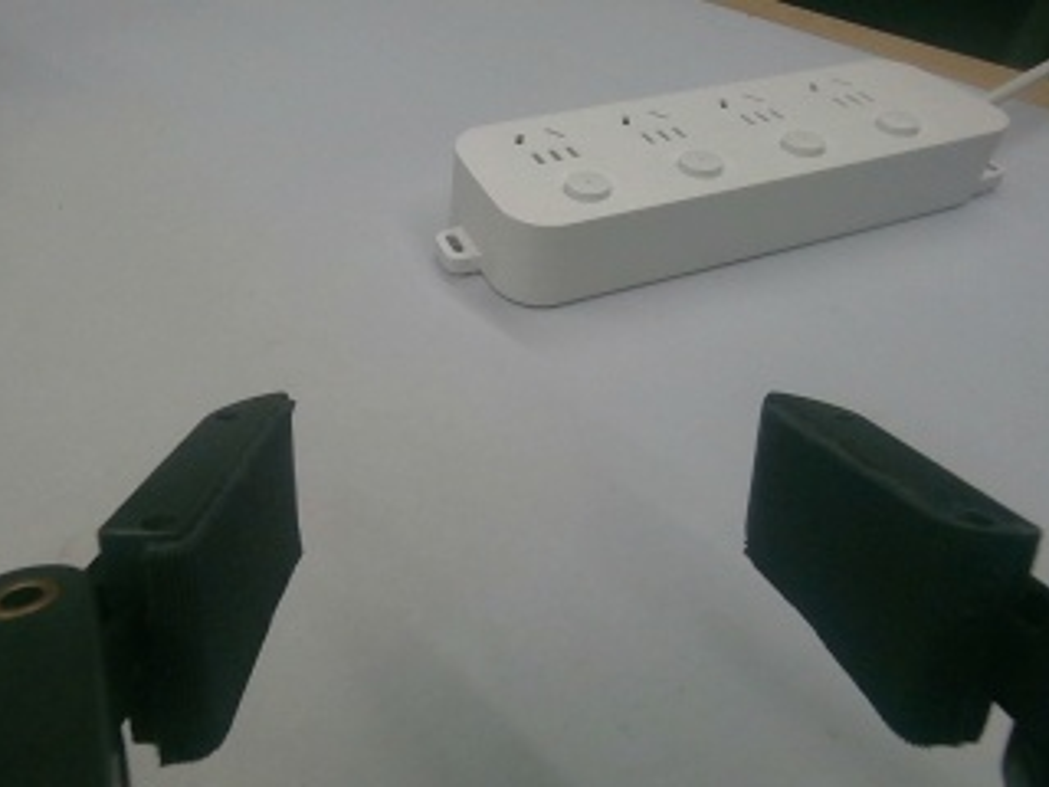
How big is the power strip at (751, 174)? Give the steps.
Actual size: about 20.0 cm
Endpoints: (454, 227), (1003, 130)
Size in the image = sqrt((1003 - 454)^2 + (227 - 130)^2) = 558 px
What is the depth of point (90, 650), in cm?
5.6
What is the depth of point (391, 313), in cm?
22.9
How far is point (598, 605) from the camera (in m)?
0.160
